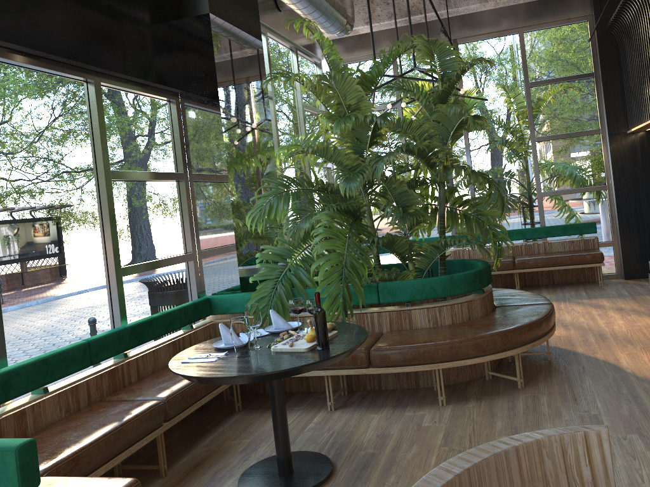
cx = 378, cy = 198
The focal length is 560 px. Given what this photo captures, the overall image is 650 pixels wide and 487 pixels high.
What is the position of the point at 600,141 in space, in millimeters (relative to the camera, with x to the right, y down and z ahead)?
(3192, -826, 8105)

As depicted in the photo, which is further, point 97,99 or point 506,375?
point 506,375

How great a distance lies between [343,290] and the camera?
4221 millimetres

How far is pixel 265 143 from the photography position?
18.6 feet

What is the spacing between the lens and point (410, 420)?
12.4 feet

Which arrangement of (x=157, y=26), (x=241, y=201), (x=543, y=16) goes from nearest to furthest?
1. (x=157, y=26)
2. (x=241, y=201)
3. (x=543, y=16)

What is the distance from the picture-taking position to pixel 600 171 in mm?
8121

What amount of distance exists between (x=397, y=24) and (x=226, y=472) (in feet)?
20.9

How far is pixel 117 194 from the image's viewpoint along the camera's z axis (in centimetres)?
415

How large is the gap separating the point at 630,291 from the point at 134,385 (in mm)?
5834

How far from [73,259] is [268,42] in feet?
13.3

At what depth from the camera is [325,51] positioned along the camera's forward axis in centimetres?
529

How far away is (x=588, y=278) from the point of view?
8.02 meters

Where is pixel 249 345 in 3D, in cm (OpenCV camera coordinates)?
(-68, 77, 297)

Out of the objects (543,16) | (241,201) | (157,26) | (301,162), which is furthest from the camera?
(543,16)

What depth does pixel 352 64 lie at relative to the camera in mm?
8981

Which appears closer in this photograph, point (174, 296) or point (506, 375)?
point (506, 375)

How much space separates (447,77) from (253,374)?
3.28 meters

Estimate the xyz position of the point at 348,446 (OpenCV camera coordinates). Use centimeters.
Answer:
(-19, 154, 349)

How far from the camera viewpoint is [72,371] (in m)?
3.31

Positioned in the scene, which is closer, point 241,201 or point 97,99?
point 97,99

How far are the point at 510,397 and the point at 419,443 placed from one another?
2.92 ft

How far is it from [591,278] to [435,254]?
4043mm
